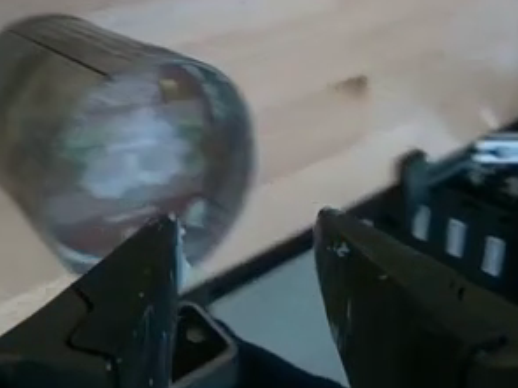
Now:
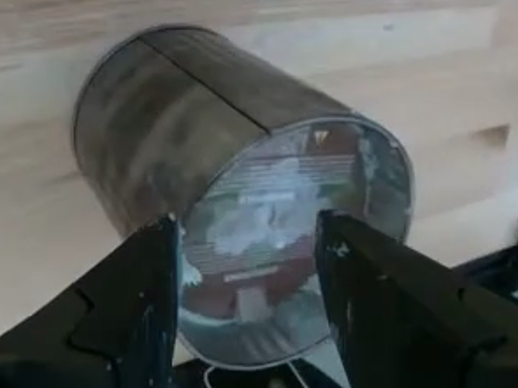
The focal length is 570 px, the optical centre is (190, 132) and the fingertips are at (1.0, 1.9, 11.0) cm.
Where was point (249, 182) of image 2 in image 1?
[112, 132]
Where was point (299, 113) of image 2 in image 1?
[136, 60]
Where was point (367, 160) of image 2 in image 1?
[216, 102]
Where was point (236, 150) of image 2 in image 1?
[80, 95]
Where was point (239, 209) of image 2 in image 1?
[109, 157]
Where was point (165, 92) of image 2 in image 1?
[29, 66]
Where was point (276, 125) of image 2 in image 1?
[115, 71]
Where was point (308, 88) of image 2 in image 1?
[148, 43]
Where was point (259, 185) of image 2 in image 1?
[122, 133]
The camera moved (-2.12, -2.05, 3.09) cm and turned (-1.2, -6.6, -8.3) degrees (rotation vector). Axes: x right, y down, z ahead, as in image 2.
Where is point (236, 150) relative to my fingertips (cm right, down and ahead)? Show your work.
Same point in image 1: (80, 95)
Lens distortion: small
With the camera's turn undone = (80, 95) rotated by (1.2, 6.6, 8.3) degrees = (154, 73)
Parallax in x = 154 - 236 = -82 px
Pixels from centre = 154 - 190 = -36 px
Depth = (focal length * move right - pixels from centre * move ahead) / parallax = (570 * (-2.12) - (-36) * 3.09) / (-82) = (-1208.4 - (-111.24)) / (-82) = -1097.16 / (-82) = 13.4 cm
Right of the camera = (x - centre x) * depth / focal length = (236 - 190) * 13.4 / 570 = 1.1 cm
Down from the camera = (y - centre y) * depth / focal length = (150 - 132) * 13.4 / 570 = 0.4 cm
Offset = (right, down, depth) - fingertips = (1.1, 0.4, 13.4) - (1.0, 1.9, 11.0) = (0.1, -1.5, 2.4) cm
Would the fingertips close on that exact spot? no
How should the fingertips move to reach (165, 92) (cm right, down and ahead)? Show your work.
Same point in image 1: (29, 66)
Lens distortion: small
With the camera's turn undone = (29, 66) rotated by (1.2, 6.6, 8.3) degrees = (109, 38)
Parallax in x = 109 - 165 = -56 px
Pixels from centre = 109 - 190 = -81 px
Depth = (focal length * move right - pixels from centre * move ahead) / parallax = (570 * (-2.12) - (-81) * 3.09) / (-56) = (-1208.4 - (-250.29)) / (-56) = -958.11 / (-56) = 17.1 cm
Right of the camera = (x - centre x) * depth / focal length = (165 - 190) * 17.1 / 570 = -0.8 cm
Down from the camera = (y - centre y) * depth / focal length = (92 - 132) * 17.1 / 570 = -1.2 cm
Offset = (right, down, depth) - fingertips = (-0.8, -1.2, 17.1) - (1.0, 1.9, 11.0) = (-1.8, -3.1, 6.1) cm
Would the fingertips close on that exact spot? no
